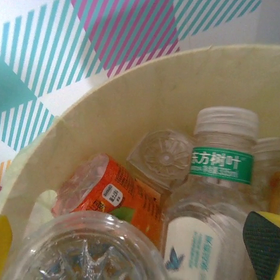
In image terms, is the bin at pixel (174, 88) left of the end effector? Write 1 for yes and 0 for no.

0

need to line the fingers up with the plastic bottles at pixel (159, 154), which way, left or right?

right

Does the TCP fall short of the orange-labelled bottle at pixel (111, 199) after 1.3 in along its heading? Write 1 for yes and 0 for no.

1

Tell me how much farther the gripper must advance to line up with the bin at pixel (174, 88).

about 0.128 m

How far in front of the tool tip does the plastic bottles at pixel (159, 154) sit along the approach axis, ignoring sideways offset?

about 0.110 m

